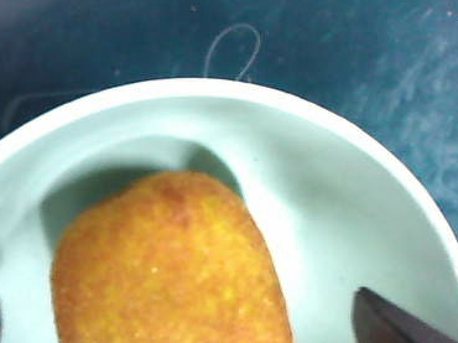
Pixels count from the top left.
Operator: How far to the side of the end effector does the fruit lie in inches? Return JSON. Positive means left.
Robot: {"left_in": 0.1}
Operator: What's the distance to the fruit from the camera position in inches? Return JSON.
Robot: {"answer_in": 4.7}
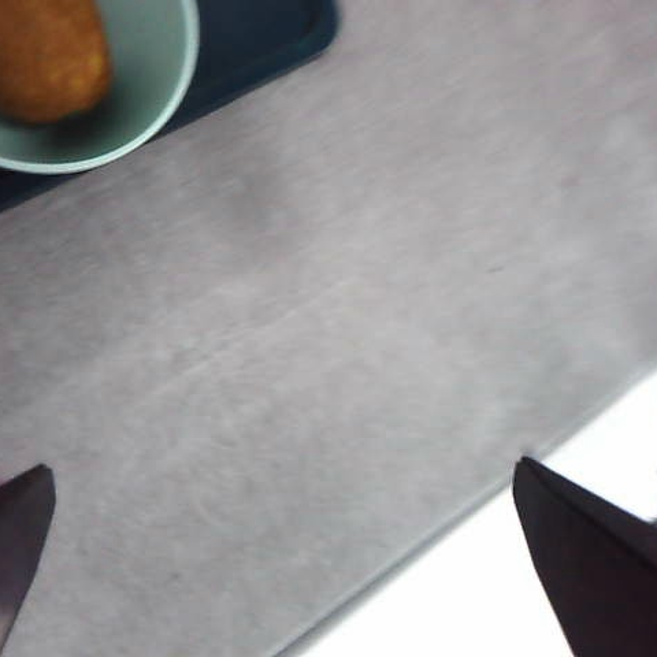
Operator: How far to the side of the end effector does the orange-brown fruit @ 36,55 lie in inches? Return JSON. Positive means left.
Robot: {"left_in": 3.9}
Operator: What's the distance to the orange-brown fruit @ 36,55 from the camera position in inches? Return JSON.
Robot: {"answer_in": 9.6}
